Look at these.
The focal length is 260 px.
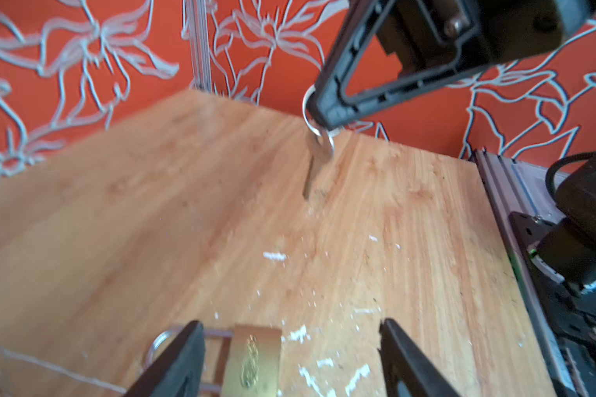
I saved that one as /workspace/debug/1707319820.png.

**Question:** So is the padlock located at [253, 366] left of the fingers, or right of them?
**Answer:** Left

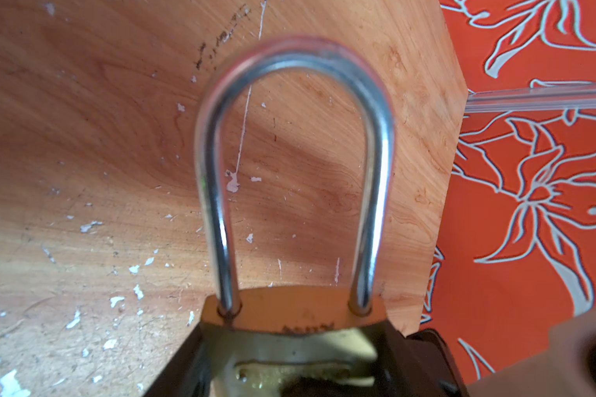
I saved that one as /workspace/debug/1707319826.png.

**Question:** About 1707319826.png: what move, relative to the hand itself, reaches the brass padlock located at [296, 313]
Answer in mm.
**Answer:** Right by 2 mm, up by 19 mm and back by 7 mm

